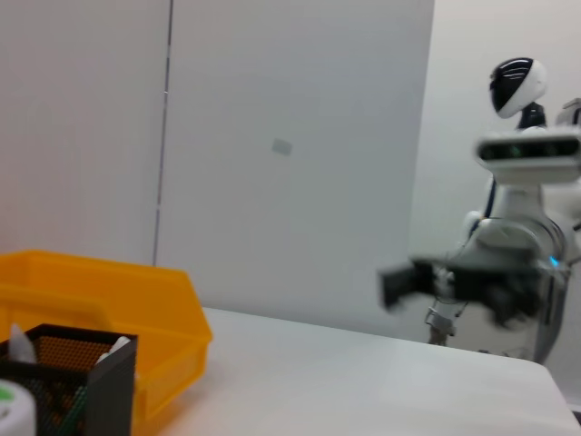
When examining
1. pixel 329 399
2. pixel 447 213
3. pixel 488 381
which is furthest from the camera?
pixel 447 213

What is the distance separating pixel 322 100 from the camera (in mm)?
841

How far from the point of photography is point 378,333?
0.854 metres

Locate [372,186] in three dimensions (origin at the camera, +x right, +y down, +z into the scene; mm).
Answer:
(134, -52, 838)

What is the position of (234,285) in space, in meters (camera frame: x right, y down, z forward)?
(-0.080, 0.105, 0.895)

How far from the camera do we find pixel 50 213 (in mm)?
659

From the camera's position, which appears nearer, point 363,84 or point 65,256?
point 65,256

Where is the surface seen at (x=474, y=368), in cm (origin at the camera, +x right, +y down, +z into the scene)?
(24.4, 19.0, 71.7)

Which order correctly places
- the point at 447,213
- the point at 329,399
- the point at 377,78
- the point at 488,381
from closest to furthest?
the point at 329,399, the point at 488,381, the point at 377,78, the point at 447,213

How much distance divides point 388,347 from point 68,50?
560 millimetres

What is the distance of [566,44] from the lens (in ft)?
7.806

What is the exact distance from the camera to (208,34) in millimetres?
868

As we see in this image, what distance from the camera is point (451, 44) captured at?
2462 mm

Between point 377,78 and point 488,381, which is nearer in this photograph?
point 488,381

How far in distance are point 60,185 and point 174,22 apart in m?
0.354

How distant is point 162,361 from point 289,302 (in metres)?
0.359

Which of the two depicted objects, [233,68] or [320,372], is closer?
[320,372]

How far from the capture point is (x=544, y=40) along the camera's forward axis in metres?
2.394

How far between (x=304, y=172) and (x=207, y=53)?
0.793 feet

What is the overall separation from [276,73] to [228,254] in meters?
0.296

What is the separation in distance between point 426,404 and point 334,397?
0.098 m

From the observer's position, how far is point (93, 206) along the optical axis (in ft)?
2.434

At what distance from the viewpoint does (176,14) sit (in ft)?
2.872
